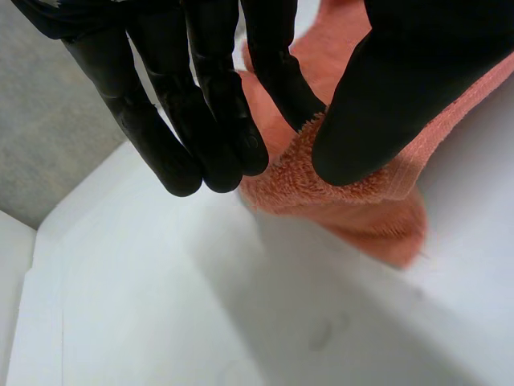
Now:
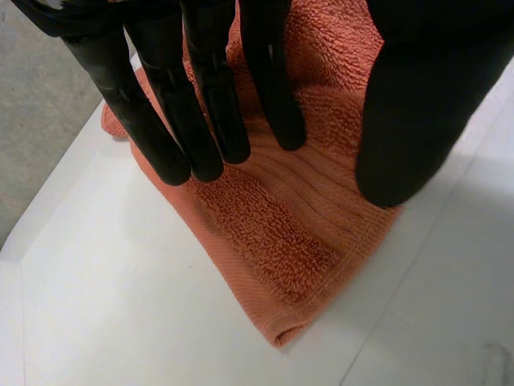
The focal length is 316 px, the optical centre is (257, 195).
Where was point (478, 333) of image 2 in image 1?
[326, 315]
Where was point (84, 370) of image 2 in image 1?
[112, 317]
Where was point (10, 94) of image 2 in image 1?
[79, 105]
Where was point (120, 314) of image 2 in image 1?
[143, 286]
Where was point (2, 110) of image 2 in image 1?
[71, 116]
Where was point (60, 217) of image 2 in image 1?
[100, 210]
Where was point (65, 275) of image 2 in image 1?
[101, 254]
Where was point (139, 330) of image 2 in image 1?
[155, 297]
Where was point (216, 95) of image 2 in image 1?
moved
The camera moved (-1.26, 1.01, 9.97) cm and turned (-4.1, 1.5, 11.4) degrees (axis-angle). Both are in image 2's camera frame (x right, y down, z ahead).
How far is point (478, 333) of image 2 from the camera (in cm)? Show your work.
Same point in image 1: (326, 315)
Lens distortion: small
With the camera's turn undone = (326, 315) rotated by (4.1, -1.5, -11.4) degrees = (335, 275)
Parallax in x = 335 - 478 = -143 px
Pixels from centre = 335 - 257 = 78 px
Depth = (focal length · move right - pixels from centre · move ahead) / parallax = (316 · (-1.26) - 78 · 9.97) / (-143) = (-398.16 - 777.66) / (-143) = -1175.82 / (-143) = 8.2 cm
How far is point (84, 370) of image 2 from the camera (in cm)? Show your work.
Same point in image 1: (112, 317)
Lens distortion: small
With the camera's turn undone = (112, 317) rotated by (4.1, -1.5, -11.4) degrees = (131, 319)
Parallax in y = 319 - 370 = -51 px
Pixels from centre = 319 - 195 = 124 px
Depth = (focal length · move down - pixels from centre · move ahead) / parallax = (316 · 1.01 - 124 · 9.97) / (-51) = (319.16 - 1236.28) / (-51) = -917.12 / (-51) = 18.0 cm
